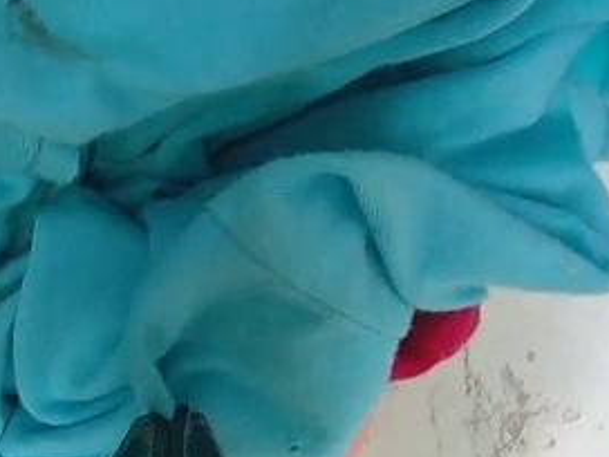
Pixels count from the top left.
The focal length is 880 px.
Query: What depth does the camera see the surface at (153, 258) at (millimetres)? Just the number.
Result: 153
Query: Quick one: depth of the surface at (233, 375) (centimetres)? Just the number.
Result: 15.0
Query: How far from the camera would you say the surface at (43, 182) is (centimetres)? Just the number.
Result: 14.4
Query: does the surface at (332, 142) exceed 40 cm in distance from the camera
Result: no
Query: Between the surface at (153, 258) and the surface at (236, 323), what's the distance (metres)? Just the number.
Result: 0.019
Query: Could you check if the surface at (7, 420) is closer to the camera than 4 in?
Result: no
